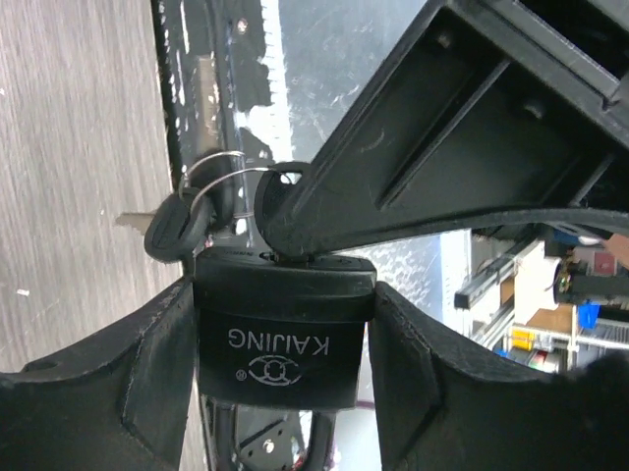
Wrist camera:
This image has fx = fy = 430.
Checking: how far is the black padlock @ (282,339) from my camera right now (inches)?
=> 5.1 inches
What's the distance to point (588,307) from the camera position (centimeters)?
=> 328.8 centimeters
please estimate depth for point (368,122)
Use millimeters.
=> 118 millimeters
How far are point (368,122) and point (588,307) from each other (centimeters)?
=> 380.6 centimeters
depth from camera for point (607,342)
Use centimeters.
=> 328.8 centimeters
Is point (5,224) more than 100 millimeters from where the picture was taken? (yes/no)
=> Yes
